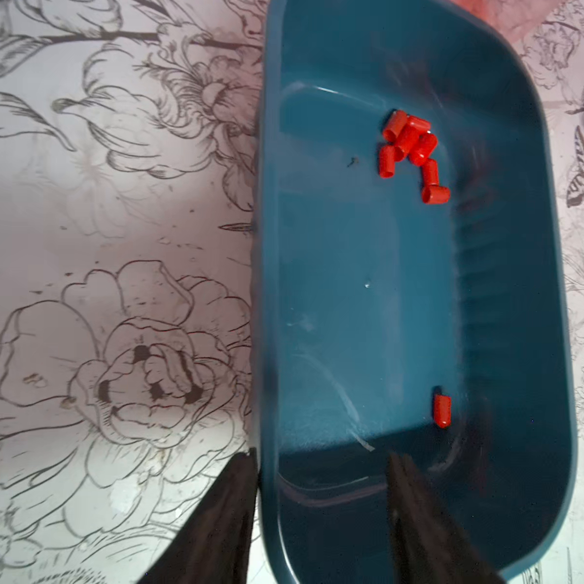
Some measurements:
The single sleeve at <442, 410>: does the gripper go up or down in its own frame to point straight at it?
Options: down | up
down
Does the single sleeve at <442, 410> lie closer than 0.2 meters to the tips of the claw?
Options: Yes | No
Yes
